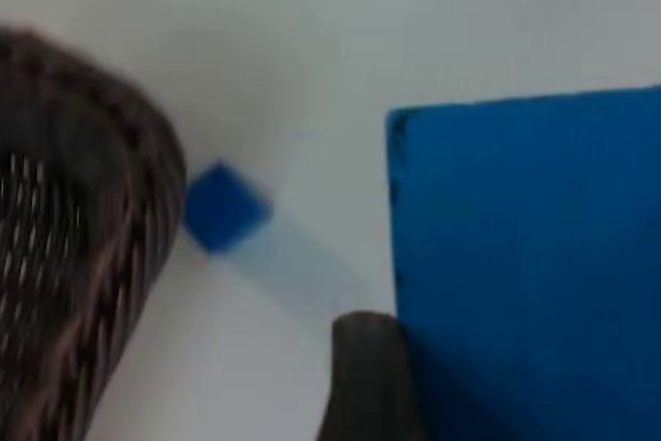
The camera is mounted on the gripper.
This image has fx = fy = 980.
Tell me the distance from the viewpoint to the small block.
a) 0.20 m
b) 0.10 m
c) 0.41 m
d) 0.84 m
c
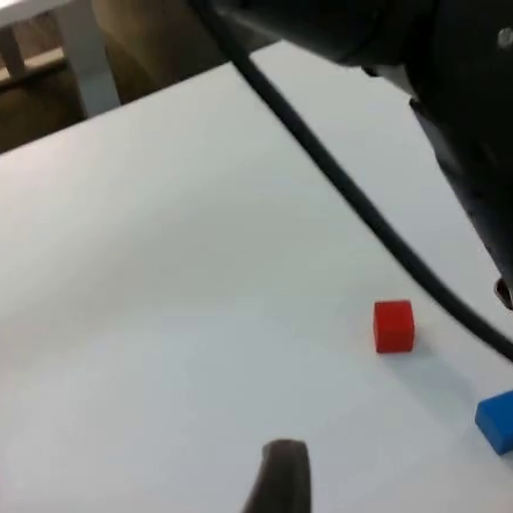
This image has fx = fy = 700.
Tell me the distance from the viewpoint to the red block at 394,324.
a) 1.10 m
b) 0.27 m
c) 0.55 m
c
